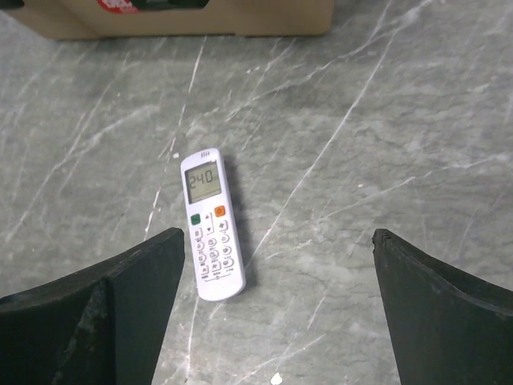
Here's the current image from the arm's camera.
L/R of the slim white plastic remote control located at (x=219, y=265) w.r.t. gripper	Left
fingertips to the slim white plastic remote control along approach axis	2.6 inches
